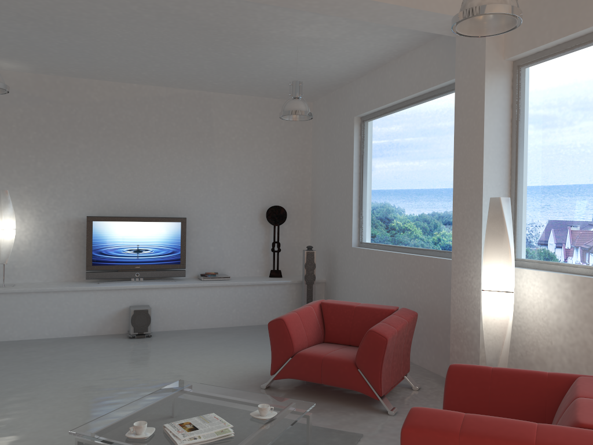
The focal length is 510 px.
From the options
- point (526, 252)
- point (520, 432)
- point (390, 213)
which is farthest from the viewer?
point (390, 213)

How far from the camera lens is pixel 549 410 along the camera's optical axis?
9.52ft

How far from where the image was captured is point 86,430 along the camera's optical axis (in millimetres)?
3098

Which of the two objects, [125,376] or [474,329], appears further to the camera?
[125,376]

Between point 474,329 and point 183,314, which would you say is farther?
point 183,314

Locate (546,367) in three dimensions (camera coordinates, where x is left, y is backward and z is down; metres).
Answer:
(-1.96, -4.03, 1.14)

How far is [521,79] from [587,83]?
679mm

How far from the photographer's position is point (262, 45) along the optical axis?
571 cm

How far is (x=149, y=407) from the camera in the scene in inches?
137

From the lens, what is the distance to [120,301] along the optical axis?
6877 mm

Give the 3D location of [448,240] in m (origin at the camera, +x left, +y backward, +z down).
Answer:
(-1.59, -5.37, 0.18)

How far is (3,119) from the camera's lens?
688cm

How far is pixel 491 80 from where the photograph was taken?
4.44m

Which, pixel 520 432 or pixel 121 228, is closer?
pixel 520 432

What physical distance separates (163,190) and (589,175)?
5.65m

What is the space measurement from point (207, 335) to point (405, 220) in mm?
3026

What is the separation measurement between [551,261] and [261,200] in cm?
487

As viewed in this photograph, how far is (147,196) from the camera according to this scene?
7.57m

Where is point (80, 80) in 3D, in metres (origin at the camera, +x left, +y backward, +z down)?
(3.04, -7.21, -1.99)

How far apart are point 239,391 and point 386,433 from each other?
114 centimetres

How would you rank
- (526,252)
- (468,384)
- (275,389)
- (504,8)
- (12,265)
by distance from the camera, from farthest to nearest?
(12,265) > (275,389) > (526,252) > (468,384) > (504,8)

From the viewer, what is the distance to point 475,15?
278 cm

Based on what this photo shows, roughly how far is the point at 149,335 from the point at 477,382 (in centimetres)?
470
